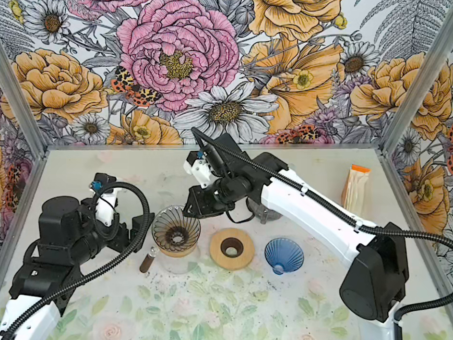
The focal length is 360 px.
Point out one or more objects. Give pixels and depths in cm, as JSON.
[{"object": "clear glass carafe brown handle", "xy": [183, 263], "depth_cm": 96.2}, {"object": "blue glass dripper cone", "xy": [283, 255], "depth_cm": 93.9}, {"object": "coffee filter pack orange top", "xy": [355, 190], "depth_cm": 101.5}]
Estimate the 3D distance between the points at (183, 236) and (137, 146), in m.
0.505
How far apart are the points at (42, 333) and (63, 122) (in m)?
0.838
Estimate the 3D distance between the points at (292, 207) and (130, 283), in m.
0.528
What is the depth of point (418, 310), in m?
0.533
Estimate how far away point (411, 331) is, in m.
0.865
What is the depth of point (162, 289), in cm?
91.8
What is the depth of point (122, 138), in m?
1.255
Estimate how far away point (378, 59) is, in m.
1.037
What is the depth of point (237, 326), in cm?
86.4
